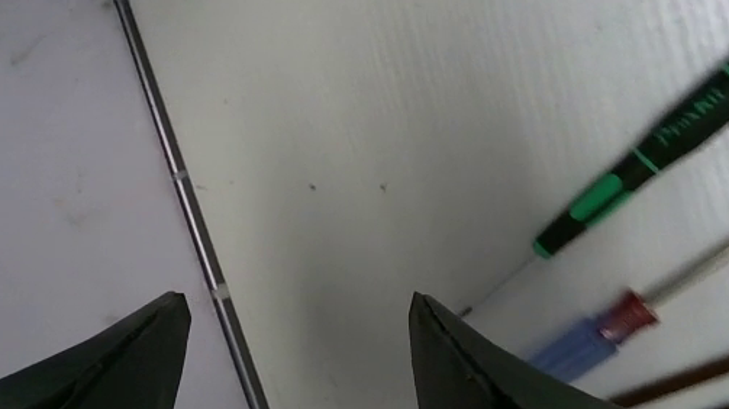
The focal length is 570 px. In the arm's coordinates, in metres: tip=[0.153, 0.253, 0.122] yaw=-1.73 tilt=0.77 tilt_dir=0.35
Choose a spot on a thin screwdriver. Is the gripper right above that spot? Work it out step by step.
Thin screwdriver: at (590, 343)
Spot straight below the gripper: (417, 229)
Offset right in the picture ≈ 0.073 m
Offset up in the picture ≈ -0.036 m
Picture right, in the arm's axes = (cos(yaw), sin(yaw)) = (cos(-1.73), sin(-1.73)) = (-0.159, -0.987)
Picture up, in the arm's axes = (-sin(yaw), cos(yaw)) = (0.987, -0.159)
Move = offset right × picture right + offset up × picture up = 0.073 × (-0.159, -0.987) + (-0.036) × (0.987, -0.159) = (-0.047, -0.066) m
Goal = tip + move = (0.153, 0.253) + (-0.047, -0.066) = (0.106, 0.187) m
Distance to move = √((-0.047)² + (-0.066)²) = 0.081 m
Lined up (within 0.02 m)? 0.081 ≥ 0.02, so no
